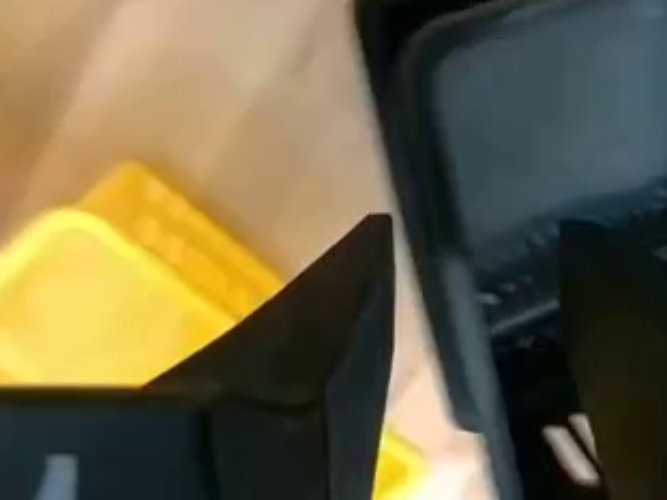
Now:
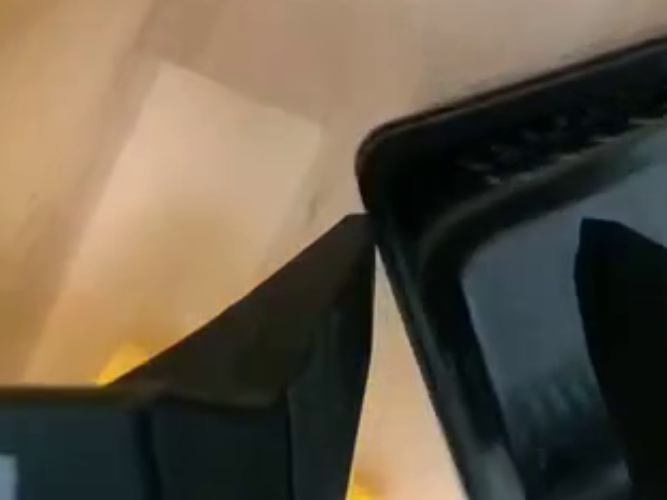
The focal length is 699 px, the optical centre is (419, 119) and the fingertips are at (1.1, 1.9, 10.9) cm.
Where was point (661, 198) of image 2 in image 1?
[617, 47]
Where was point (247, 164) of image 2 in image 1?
[247, 8]
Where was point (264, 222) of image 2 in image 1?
[258, 67]
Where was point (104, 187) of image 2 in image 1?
[116, 12]
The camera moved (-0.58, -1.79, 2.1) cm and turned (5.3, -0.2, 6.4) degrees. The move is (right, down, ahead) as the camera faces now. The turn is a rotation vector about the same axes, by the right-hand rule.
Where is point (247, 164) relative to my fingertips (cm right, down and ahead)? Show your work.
In image 1: (247, 8)
Lens distortion: small
Without the rotation = (247, 8) rotated by (-5.3, 0.2, -6.4) degrees = (244, 93)
Disparity in y = 93 - 164 = -71 px
Pixels from centre = 93 - 119 = -26 px
Depth = (focal length × move down - pixels from centre × move ahead) / disparity = (699 × (-1.79) - (-26) × 2.1) / (-71) = (-1251.21 - (-54.6)) / (-71) = -1196.61 / (-71) = 16.9 cm
Right of the camera = (x - centre x) × depth / focal length = (247 - 419) × 16.9 / 699 = -4.2 cm
Down from the camera = (y - centre y) × depth / focal length = (164 - 119) × 16.9 / 699 = 1.1 cm
From the fingertips = (right, down, depth) - fingertips = (-4.2, 1.1, 16.9) - (1.1, 1.9, 10.9) = (-5.3, -0.8, 6.0) cm
Between the fingers? no
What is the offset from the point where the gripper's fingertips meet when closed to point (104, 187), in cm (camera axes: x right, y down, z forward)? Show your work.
In image 1: (116, 12)
Lens distortion: small
Without the rotation = (116, 12) rotated by (-5.3, 0.2, -6.4) degrees = (115, 111)
Disparity in y = 111 - 187 = -76 px
Pixels from centre = 111 - 119 = -8 px
Depth = (focal length × move down - pixels from centre × move ahead) / disparity = (699 × (-1.79) - (-8) × 2.1) / (-76) = (-1251.21 - (-16.8)) / (-76) = -1234.41 / (-76) = 16.2 cm
Right of the camera = (x - centre x) × depth / focal length = (104 - 419) × 16.2 / 699 = -7.3 cm
Down from the camera = (y - centre y) × depth / focal length = (187 - 119) × 16.2 / 699 = 1.6 cm
From the fingertips = (right, down, depth) - fingertips = (-7.3, 1.6, 16.2) - (1.1, 1.9, 10.9) = (-8.4, -0.3, 5.3) cm
Between the fingers? no
